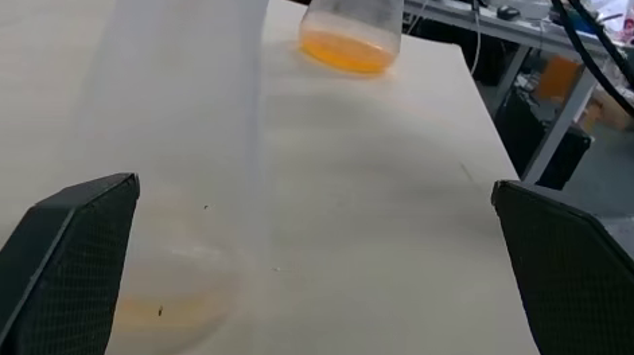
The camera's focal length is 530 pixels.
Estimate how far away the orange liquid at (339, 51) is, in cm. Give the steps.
Actual span ≈ 9.1 cm
Edge pixels: (300, 41), (389, 65)
Span in pixels = sqrt((389 - 300)^2 + (65 - 41)^2) = 92 px
Depth = focal length * actual span / span in pixels = 530 * 9.1 / 92 = 52.4 cm
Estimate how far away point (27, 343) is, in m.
0.059
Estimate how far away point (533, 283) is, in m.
0.087
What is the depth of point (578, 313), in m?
0.074
